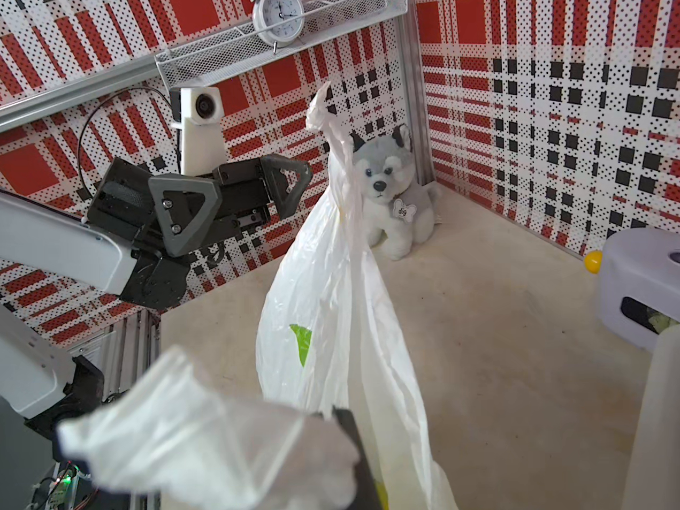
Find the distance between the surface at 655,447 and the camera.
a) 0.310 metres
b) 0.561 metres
a
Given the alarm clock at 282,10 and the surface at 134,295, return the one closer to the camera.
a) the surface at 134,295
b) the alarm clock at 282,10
a
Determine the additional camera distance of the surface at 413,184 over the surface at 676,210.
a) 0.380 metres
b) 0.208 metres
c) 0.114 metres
b
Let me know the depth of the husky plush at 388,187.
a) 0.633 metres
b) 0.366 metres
a
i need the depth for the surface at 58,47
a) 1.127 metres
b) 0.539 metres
b
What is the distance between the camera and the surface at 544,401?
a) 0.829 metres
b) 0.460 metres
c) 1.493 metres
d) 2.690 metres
b
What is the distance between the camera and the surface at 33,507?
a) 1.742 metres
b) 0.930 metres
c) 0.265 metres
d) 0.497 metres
d
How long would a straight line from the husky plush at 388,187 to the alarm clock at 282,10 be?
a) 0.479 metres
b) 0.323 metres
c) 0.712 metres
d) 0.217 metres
b
